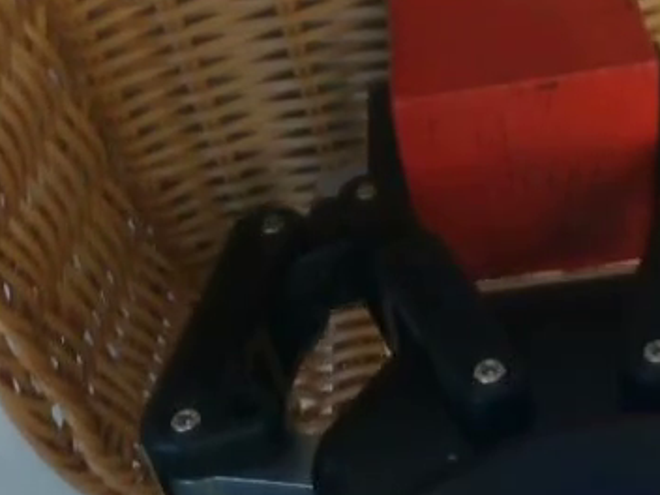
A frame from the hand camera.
How far is the spot at pixel x=244, y=105 from where the picture was taken? No need to be exact. Tell me briefly.
The camera is 0.28 m from the spot at pixel x=244, y=105.
What depth would a depth sensor at the camera report for the spot at pixel x=235, y=14? No need to be exact. Tell me briefly.
The camera is 0.26 m from the spot at pixel x=235, y=14.
Is the spot at pixel x=272, y=85 less than 0.6 m from the camera? True or false?
true
Determine whether the spot at pixel x=62, y=366 is positioned at a distance of less than 0.5 m from the camera. True or false?
true
What's the distance to the spot at pixel x=96, y=85 from the camera position? No need to be exact. Tell me briefly.
Around 0.27 m.
